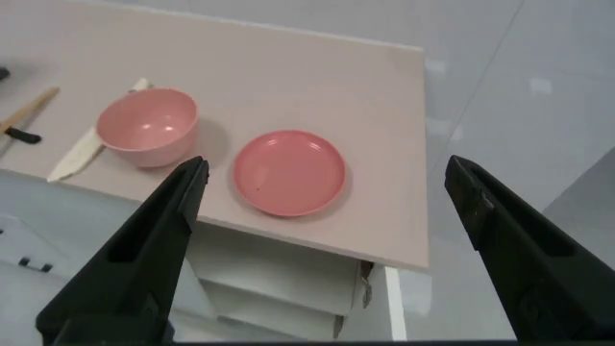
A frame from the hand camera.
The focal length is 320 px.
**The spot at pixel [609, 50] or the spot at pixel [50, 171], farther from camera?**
The spot at pixel [609, 50]

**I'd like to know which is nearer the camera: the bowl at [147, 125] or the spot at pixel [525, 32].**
The bowl at [147, 125]

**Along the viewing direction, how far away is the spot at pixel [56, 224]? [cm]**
69.1 cm

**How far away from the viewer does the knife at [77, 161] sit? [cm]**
49.2 cm

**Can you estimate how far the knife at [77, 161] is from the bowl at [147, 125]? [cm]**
11.8 cm

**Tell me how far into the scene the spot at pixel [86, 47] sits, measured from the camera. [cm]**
72.8 cm

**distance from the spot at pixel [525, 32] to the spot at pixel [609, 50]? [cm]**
18.4 cm

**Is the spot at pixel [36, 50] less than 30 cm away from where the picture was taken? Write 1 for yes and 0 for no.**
0

